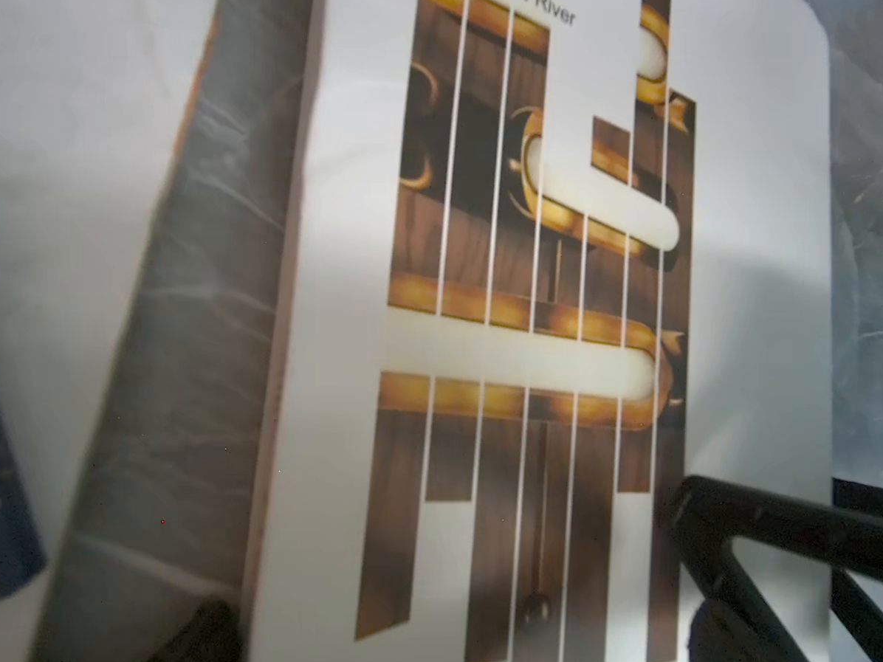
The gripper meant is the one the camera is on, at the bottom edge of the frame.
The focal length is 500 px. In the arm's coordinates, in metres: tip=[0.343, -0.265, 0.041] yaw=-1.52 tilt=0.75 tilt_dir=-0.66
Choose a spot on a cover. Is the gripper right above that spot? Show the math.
Cover: at (330, 527)
Going straight down, the gripper lands at: (458, 632)
Gap right in the picture ≈ -0.025 m
Gap up in the picture ≈ 0.021 m
Picture right, in the arm's axes = (cos(yaw), sin(yaw)) = (cos(-1.52), sin(-1.52)) = (0.051, -0.999)
Picture up, in the arm's axes = (-sin(yaw), cos(yaw)) = (0.999, 0.051)
Move = gap right × picture right + gap up × picture up = -0.025 × (0.051, -0.999) + 0.021 × (0.999, 0.051) = (0.020, 0.026) m
Target = tip + move = (0.343, -0.265) + (0.020, 0.026) = (0.363, -0.239) m
Length of the move = √(0.020² + 0.026²) = 0.033 m
Lined up (within 0.02 m)? 0.033 ≥ 0.02, so no
